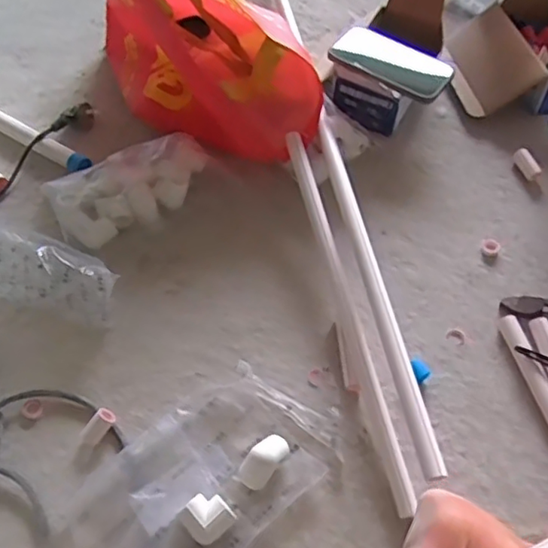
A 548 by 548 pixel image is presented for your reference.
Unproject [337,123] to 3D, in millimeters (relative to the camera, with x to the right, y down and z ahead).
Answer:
(84, -198, 760)

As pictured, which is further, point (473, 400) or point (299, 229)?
point (299, 229)

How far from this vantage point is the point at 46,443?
604 millimetres

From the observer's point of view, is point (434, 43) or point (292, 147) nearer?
point (292, 147)

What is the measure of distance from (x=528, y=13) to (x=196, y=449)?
81.6 cm

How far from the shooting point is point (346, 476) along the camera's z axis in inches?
22.78

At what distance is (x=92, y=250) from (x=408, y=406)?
16.33 inches

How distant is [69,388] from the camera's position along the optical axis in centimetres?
64.4

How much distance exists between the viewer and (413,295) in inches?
27.09

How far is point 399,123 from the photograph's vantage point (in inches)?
31.74

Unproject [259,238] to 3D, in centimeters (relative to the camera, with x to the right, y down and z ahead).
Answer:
(-1.9, -4.6, 74.6)

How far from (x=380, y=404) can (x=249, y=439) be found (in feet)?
0.463

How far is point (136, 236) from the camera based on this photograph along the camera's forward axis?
0.729m

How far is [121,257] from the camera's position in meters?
0.709

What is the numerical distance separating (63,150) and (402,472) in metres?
0.590

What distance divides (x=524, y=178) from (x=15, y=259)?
0.650 metres

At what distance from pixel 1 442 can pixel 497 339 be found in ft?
1.793

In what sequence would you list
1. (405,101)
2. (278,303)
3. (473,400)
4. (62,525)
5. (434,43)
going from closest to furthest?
1. (62,525)
2. (473,400)
3. (278,303)
4. (405,101)
5. (434,43)

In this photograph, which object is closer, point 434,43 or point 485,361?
point 485,361

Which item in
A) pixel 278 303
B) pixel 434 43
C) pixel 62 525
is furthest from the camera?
pixel 434 43

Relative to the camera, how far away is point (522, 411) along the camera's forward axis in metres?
0.611

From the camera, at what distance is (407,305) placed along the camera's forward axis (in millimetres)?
678

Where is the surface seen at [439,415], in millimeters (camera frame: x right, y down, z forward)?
(175, 149, 610)
